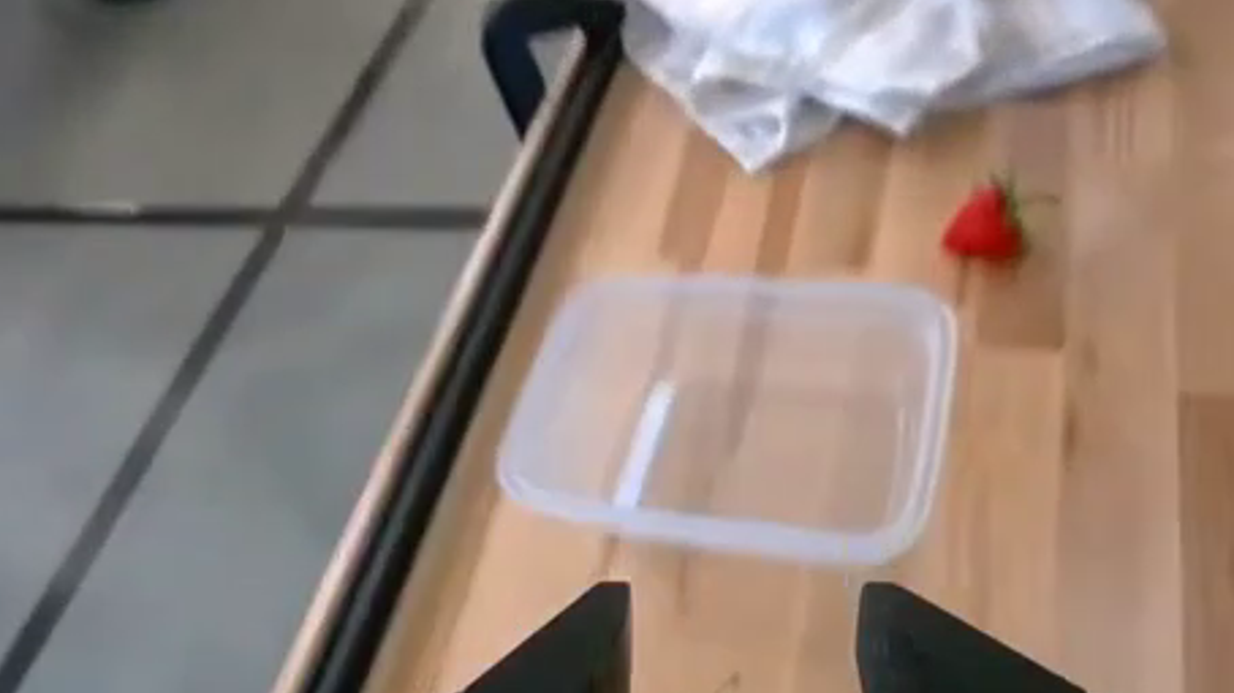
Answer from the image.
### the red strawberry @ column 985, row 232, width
My estimate is 36 mm.

